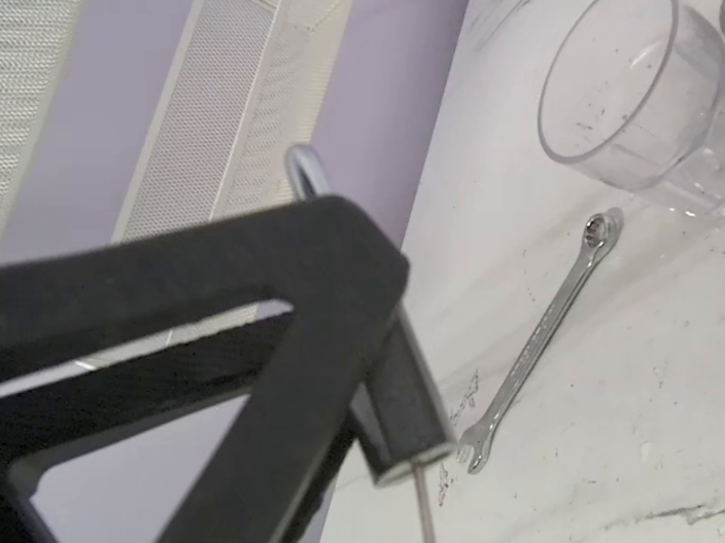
how much behind the spot at column 319, row 386 is the spot at column 441, row 87
A rough figure will do.
0.64 m
If I'm looking through this camera, how far away is the spot at column 636, row 254? A rough figure will do.
0.37 m
With the spot at column 329, row 384 as zero, what's the depth of the spot at column 536, row 205? A rough figure will do.
0.39 m
If I drew a straight line from the spot at column 518, row 297 to the spot at column 329, row 384, how long would it be? A rough figure will do.
0.39 m
In terms of distance from the camera, does the spot at column 477, row 15 exceed the spot at column 518, row 297? Answer yes or no.
yes
